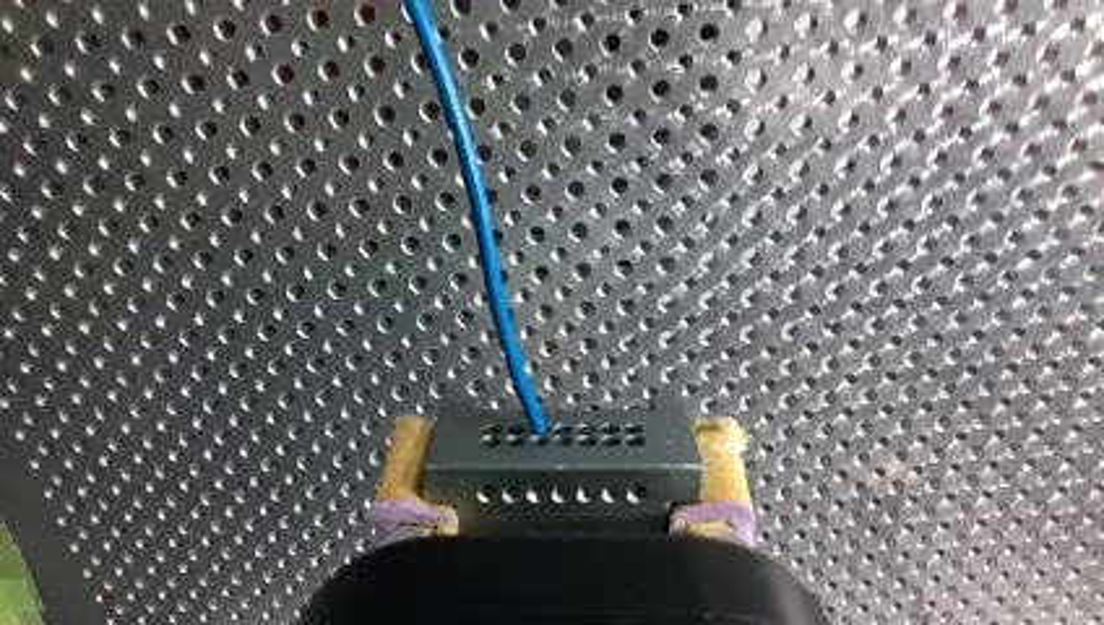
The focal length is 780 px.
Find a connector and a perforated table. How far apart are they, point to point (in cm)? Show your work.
Connector: at (561, 449), depth ≈ 11.5 cm
Perforated table: at (847, 259), depth ≈ 37.0 cm
Difference in the image plane ≈ 14.6 cm
Depth difference = 37.0 - 11.5 = 25.5 cm
Straight-line distance = √(difference in the image plane² + depth difference²) = √(14.6² + 25.5²) = 29.4 cm
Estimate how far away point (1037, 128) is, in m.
0.34
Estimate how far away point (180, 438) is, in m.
0.43
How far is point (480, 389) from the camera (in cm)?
41.0
